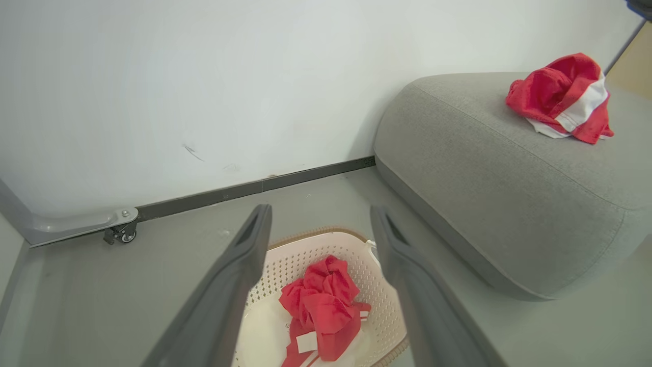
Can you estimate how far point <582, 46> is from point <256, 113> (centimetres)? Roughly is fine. 140
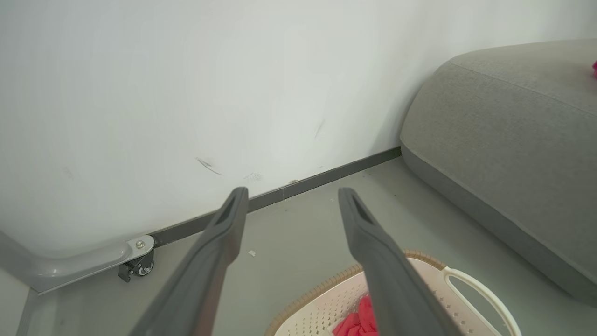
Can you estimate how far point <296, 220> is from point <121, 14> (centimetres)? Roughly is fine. 49
